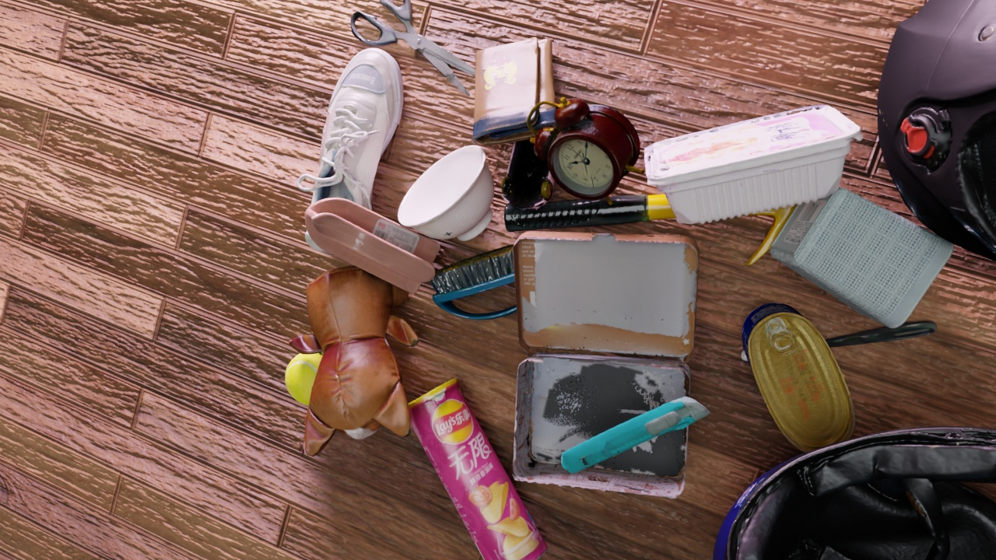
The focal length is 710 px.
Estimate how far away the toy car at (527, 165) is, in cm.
76.4
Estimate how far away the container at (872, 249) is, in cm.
65.4
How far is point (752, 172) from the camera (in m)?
0.617
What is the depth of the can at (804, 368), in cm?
68.9
